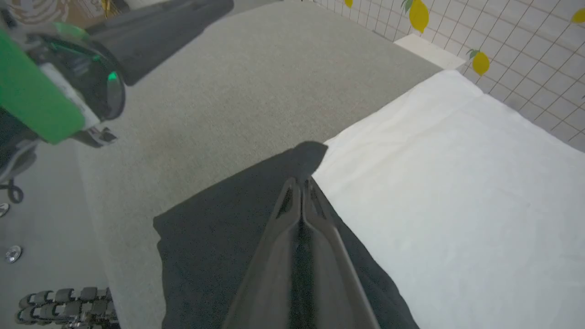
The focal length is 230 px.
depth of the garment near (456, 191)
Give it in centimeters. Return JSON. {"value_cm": 20.0}
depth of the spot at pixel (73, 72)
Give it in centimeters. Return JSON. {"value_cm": 9.8}
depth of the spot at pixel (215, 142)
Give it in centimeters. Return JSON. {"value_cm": 24.5}
